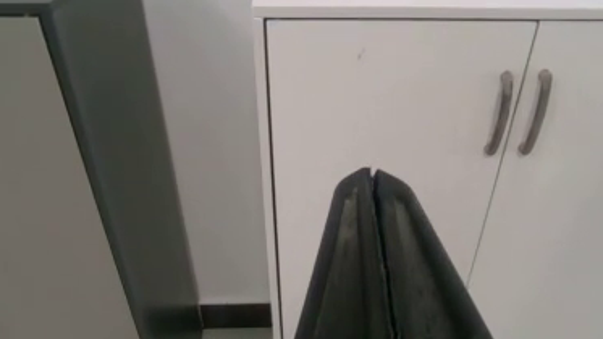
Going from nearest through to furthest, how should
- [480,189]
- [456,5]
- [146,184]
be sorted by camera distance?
1. [456,5]
2. [480,189]
3. [146,184]

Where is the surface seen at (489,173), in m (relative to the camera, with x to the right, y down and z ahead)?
(0.201, 0.004, 0.571)

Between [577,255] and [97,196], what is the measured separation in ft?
1.864

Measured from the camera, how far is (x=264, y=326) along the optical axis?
1.108 metres

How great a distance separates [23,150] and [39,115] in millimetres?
48

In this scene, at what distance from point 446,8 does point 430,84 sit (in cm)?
7.1

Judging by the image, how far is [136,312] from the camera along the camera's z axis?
697mm

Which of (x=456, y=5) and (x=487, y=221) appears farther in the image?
(x=487, y=221)

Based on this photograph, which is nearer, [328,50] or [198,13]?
[328,50]

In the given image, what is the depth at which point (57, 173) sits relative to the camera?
56.2 centimetres

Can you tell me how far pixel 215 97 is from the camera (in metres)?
0.827

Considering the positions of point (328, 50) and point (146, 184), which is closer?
point (328, 50)

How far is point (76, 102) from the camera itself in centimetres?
51.8

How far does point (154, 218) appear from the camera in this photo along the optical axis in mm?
774

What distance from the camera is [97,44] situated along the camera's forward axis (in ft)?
1.878

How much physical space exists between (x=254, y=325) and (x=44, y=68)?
76.4 centimetres

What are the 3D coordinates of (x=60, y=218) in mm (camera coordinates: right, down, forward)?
(-261, 54, 599)

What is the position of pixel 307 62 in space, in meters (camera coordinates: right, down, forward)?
(0.006, -0.095, 0.491)

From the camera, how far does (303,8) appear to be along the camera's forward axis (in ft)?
1.525

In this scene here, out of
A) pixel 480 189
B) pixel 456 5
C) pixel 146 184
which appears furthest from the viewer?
pixel 146 184

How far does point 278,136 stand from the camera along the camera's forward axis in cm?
53.7

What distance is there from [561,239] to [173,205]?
578 millimetres

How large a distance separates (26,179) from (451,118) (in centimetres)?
43.4
